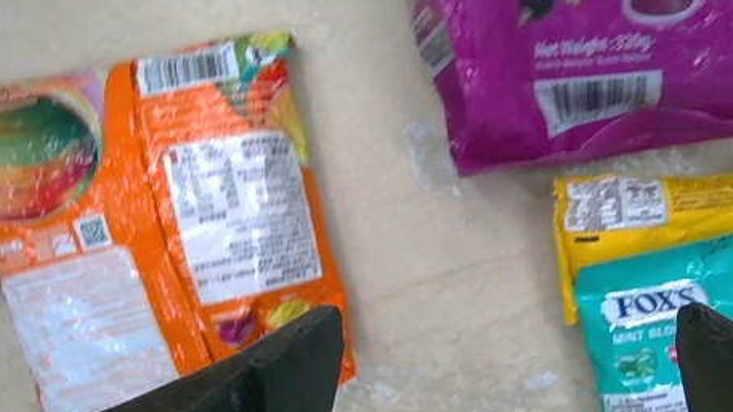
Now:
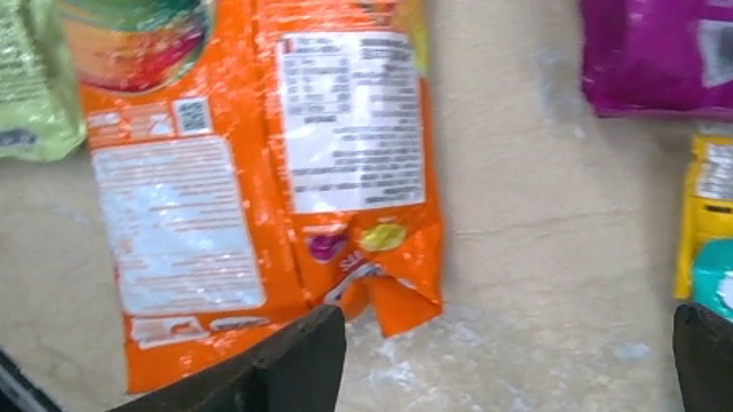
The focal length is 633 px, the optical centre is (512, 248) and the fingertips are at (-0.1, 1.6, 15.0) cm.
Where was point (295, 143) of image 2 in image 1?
[193, 241]
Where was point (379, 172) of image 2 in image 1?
[274, 255]
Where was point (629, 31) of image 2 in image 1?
[466, 101]
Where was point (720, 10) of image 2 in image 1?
[547, 71]
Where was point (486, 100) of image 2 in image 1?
[368, 176]
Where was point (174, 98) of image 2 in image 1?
[73, 218]
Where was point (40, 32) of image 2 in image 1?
out of view
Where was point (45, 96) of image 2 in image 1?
out of view
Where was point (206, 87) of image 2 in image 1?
[102, 204]
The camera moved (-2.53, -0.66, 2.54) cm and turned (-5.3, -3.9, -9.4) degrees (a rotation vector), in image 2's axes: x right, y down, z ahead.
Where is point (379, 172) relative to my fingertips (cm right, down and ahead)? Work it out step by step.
In image 1: (274, 255)
Lens distortion: small
Corrected for the turn = (274, 255) rotated by (5.3, 3.9, 9.4) degrees = (327, 162)
Parallax in x = 327 − 379 = -52 px
Pixels from centre = 327 − 512 = -185 px
Depth = (focal length × move right − pixels from centre × move ahead) / parallax = (633 × (-2.53) − (-185) × 2.54) / (-52) = (-1601.49 − (-469.9)) / (-52) = -1131.59 / (-52) = 21.8 cm
Right of the camera = (x − centre x) × depth / focal length = (379 − 512) × 21.8 / 633 = -4.6 cm
Down from the camera = (y − centre y) × depth / focal length = (172 − 248) × 21.8 / 633 = -2.6 cm
From the fingertips = (right, down, depth) − fingertips = (-4.6, -2.6, 21.8) − (-0.1, 1.6, 15.0) = (-4.5, -4.2, 6.8) cm
Would closing now pinch that exact spot? no
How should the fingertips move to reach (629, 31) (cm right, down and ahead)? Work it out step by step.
In image 1: (466, 101)
Lens distortion: small
Corrected for the turn = (466, 101) rotated by (5.3, 3.9, 9.4) degrees = (538, 36)
Parallax in x = 538 − 629 = -91 px
Pixels from centre = 538 − 512 = 26 px
Depth = (focal length × move right − pixels from centre × move ahead) / parallax = (633 × (-2.53) − 26 × 2.54) / (-91) = (-1601.49 − 66.04) / (-91) = -1667.53 / (-91) = 18.3 cm
Right of the camera = (x − centre x) × depth / focal length = (629 − 512) × 18.3 / 633 = 3.4 cm
Down from the camera = (y − centre y) × depth / focal length = (31 − 248) × 18.3 / 633 = -6.3 cm
From the fingertips = (right, down, depth) − fingertips = (3.4, -6.3, 18.3) − (-0.1, 1.6, 15.0) = (3.5, -7.9, 3.3) cm
Would closing now pinch that exact spot? no
